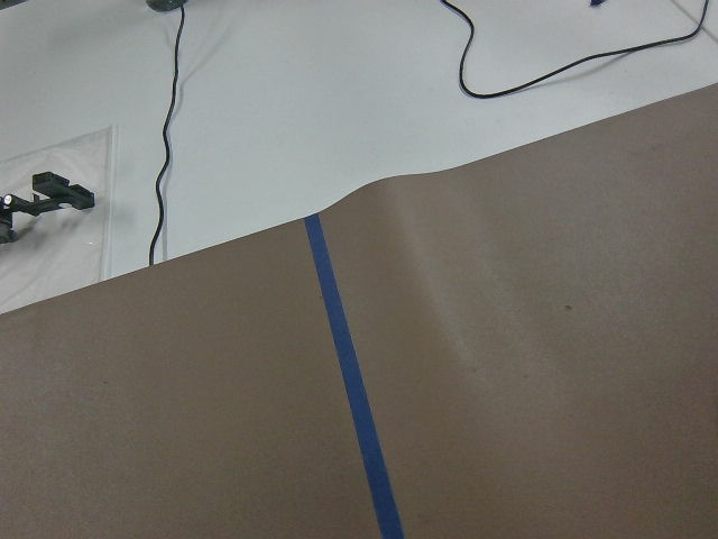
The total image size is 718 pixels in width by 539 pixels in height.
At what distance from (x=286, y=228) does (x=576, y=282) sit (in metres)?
0.18

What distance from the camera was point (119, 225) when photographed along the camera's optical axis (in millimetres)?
523

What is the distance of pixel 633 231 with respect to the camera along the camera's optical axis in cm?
29.4

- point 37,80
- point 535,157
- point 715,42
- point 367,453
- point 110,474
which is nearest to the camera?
point 367,453

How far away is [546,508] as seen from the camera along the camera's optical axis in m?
0.23

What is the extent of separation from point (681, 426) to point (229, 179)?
43.5cm

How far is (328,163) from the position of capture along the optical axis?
1.687 ft

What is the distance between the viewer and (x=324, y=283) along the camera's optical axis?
31.5 centimetres

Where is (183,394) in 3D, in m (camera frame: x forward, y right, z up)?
(0.296, -0.100, -0.069)

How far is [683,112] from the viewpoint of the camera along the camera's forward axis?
32.9 cm

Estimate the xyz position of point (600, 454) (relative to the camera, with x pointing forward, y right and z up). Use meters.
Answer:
(0.239, 0.110, -0.083)

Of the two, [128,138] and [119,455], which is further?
[128,138]

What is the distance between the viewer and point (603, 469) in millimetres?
235

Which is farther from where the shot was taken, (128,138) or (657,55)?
(128,138)

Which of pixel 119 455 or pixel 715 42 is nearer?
pixel 119 455

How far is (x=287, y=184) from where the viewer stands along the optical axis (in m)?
0.51

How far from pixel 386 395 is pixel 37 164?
53.9 centimetres

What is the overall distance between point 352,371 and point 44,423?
7.28 inches

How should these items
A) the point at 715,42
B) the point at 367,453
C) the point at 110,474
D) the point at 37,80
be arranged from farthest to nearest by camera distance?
the point at 37,80 → the point at 715,42 → the point at 110,474 → the point at 367,453

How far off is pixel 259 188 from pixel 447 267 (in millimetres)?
269

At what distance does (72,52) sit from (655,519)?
822mm

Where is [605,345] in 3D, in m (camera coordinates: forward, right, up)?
(0.264, 0.124, -0.037)

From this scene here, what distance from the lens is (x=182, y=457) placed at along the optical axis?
0.909 feet
